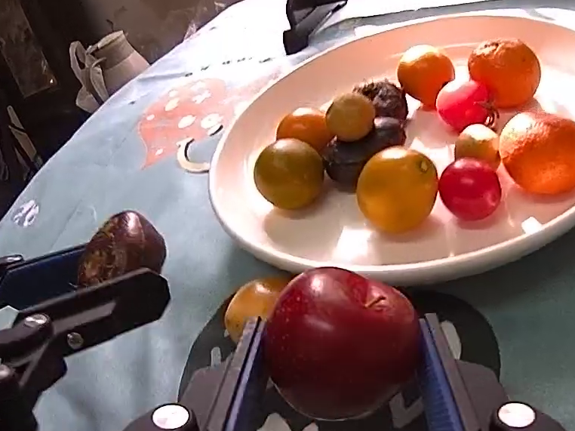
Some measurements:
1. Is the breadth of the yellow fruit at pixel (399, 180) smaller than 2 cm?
No
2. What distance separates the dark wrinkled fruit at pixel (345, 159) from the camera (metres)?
0.243
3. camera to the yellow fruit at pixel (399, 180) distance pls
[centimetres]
19.6
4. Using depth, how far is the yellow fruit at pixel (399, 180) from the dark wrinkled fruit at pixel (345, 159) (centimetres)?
5.5
